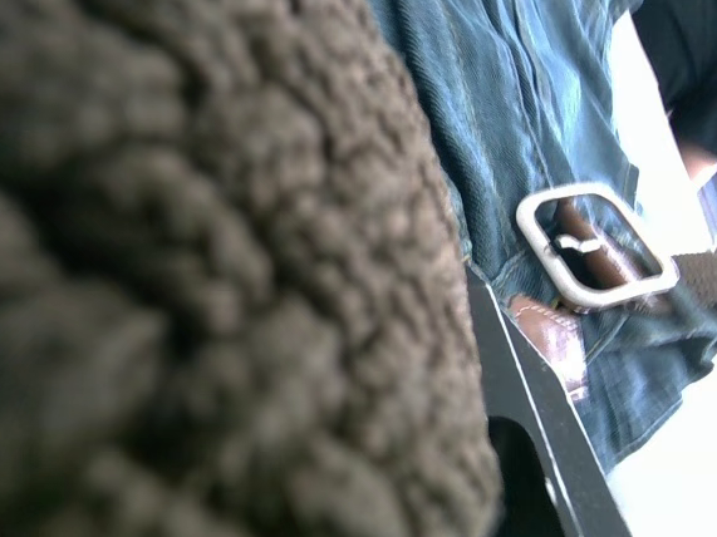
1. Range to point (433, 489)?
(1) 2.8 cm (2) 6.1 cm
2
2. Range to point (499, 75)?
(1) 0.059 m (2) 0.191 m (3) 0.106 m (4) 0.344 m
2
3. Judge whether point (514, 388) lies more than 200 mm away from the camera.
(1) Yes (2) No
2
